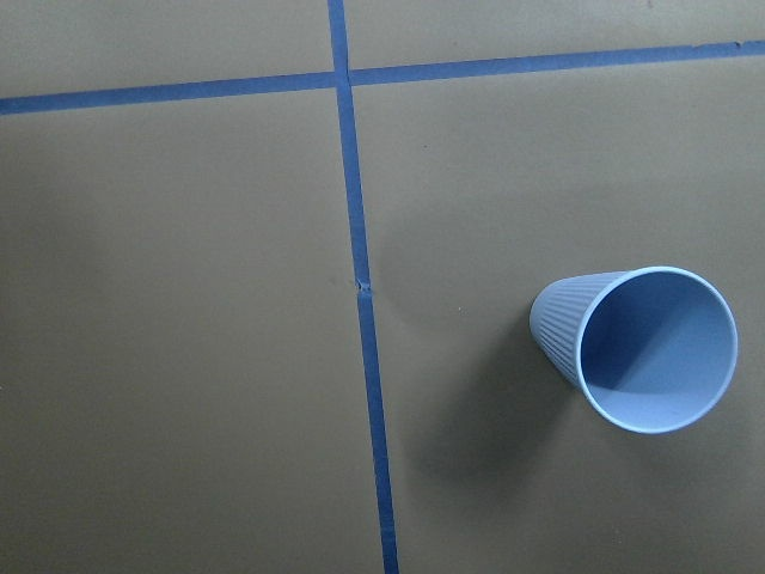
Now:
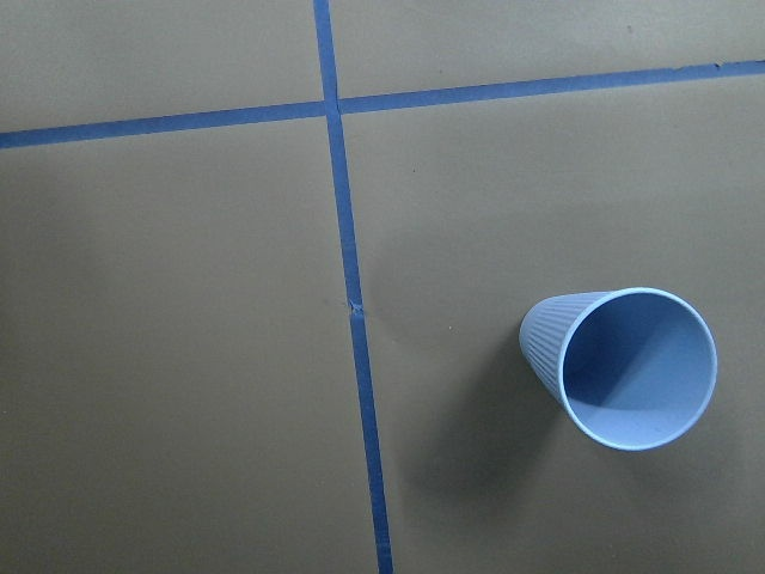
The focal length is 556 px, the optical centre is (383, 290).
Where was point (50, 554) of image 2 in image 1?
[46, 535]
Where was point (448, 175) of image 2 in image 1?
[461, 151]
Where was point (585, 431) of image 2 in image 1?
[601, 413]
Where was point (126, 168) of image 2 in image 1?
[127, 137]
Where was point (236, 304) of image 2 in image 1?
[240, 281]
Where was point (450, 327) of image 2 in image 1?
[459, 307]
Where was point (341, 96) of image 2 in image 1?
[351, 67]
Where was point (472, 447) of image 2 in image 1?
[480, 431]
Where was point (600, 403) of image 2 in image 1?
[614, 386]
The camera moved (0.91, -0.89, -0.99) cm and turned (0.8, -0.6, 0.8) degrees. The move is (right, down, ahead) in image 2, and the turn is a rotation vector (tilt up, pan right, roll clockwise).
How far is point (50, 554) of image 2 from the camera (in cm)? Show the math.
In image 1: (46, 535)
Lens distortion: small
With the camera's turn undone = (46, 535) rotated by (-0.8, 0.6, -0.8) degrees = (55, 547)
Shift in y = 547 - 554 = -7 px, too small to triangulate
Depth: about 36.6 cm
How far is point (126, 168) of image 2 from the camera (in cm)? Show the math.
In image 1: (127, 137)
Lens distortion: small
With the camera's turn undone = (127, 137) rotated by (-0.8, 0.6, -0.8) degrees = (133, 150)
Shift in y = 150 - 168 = -18 px
Pixels from centre = 150 - 290 = -140 px
Depth = (focal length * move down - pixels from centre * move ahead) / shift = (556 * (-0.89) - (-140) * (-0.99)) / (-18) = (-494.84 - 138.6) / (-18) = -633.44 / (-18) = 35.2 cm
